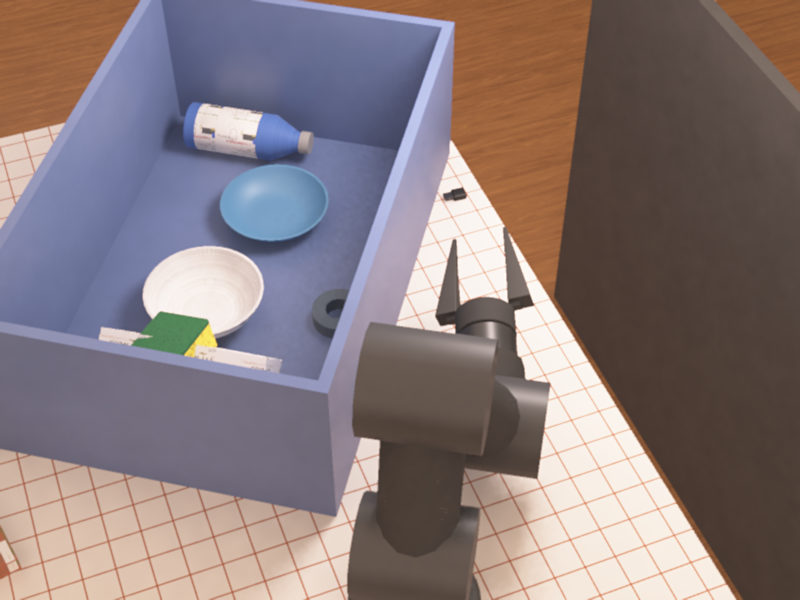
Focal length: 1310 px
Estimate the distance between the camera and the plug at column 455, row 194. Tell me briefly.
Somewhere near 1.74 m.
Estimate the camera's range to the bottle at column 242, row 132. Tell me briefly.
Estimated at 1.75 m.
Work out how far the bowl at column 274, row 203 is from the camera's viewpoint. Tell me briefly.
It's roughly 1.73 m from the lens.
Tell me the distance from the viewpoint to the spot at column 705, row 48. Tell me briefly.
I'd estimate 1.78 m.
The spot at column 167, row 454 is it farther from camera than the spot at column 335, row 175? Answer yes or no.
No.
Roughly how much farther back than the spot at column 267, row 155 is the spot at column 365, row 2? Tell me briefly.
It's 1.49 m farther away.
